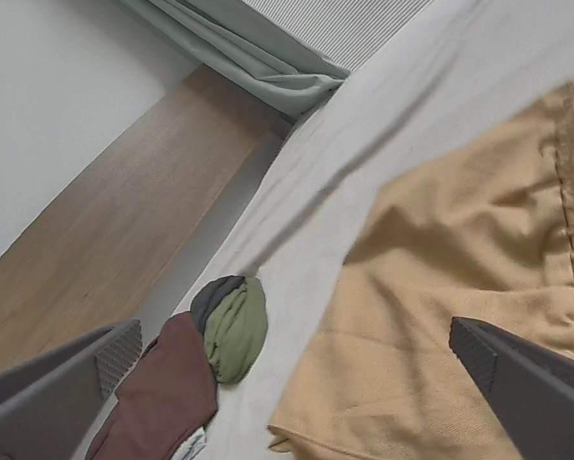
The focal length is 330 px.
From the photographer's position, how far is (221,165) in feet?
3.771

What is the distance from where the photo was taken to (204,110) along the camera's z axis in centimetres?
117.4

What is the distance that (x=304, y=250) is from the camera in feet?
1.524

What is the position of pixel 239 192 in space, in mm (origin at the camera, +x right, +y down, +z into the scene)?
(-166, -129, 1159)

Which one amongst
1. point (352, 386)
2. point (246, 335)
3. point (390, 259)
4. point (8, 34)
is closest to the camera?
point (352, 386)

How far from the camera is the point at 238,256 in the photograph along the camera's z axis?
0.739 meters

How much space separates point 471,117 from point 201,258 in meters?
0.898

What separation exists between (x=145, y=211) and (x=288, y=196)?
0.524 metres

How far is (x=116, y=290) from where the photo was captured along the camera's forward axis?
0.889 meters

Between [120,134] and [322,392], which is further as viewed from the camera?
[120,134]

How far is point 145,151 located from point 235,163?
316mm

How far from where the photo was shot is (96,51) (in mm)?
1048

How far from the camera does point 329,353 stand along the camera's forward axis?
0.220m

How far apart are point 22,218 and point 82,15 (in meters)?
0.863

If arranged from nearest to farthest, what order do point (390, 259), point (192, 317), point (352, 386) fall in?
point (352, 386) → point (390, 259) → point (192, 317)

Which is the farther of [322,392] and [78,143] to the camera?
[78,143]

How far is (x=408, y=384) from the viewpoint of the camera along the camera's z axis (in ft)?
0.540

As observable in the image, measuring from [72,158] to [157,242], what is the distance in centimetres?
39.1

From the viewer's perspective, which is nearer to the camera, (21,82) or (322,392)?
(322,392)

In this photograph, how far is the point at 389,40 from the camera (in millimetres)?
886

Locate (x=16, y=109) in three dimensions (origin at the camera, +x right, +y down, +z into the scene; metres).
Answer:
(-0.908, -0.354, 0.872)

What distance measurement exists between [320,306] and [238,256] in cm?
42.5

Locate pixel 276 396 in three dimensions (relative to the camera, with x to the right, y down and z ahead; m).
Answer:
(-0.010, 0.156, 0.305)
